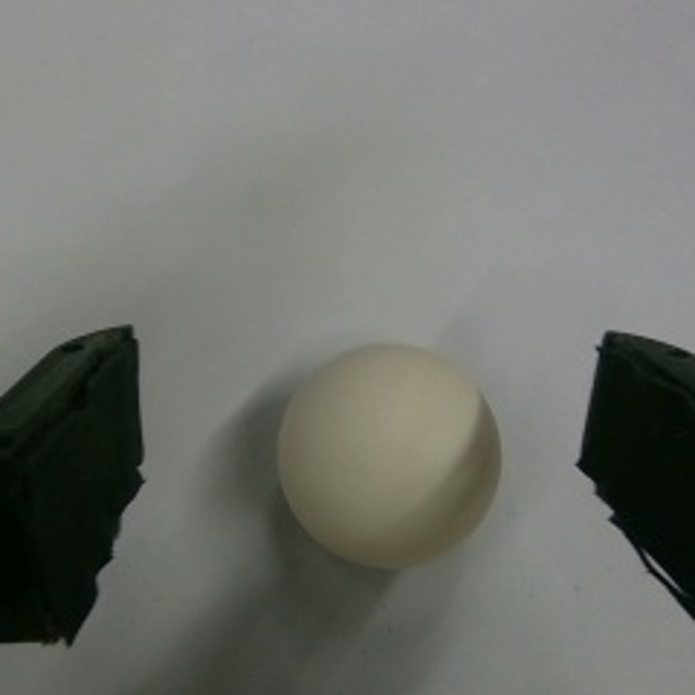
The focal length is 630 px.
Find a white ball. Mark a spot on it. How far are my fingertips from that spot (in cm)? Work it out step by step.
Where the fingertips would meet: pixel (360, 390), depth ≈ 11.4 cm
White ball: pixel (389, 453), depth ≈ 9.9 cm
Ahead = object depth - fingertip depth = 9.9 - 11.4 = -1.5 cm
Right of the fingertips ≈ 0.3 cm
Down from the fingertips ≈ 0.9 cm
Straight-line distance = sqrt(ahead^2 + right^2 + down^2) = sqrt((-1.5)^2 + 0.3^2 + 0.9^2) = 1.8 cm
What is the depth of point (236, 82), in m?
0.17
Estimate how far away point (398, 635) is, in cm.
12.2
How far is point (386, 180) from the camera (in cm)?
16.5
